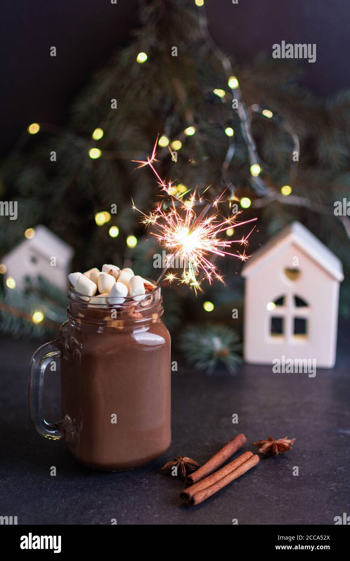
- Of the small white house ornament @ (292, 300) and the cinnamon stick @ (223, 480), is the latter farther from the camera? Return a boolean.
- false
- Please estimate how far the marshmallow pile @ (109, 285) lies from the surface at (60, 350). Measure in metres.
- Just about 0.061 metres.
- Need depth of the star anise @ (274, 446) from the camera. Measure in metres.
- Close to 0.698 metres.
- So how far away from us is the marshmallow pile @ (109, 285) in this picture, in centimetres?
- About 65.7 centimetres.
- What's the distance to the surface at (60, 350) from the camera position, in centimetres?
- It's 66.8 centimetres away.
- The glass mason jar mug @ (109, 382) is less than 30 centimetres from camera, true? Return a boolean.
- false
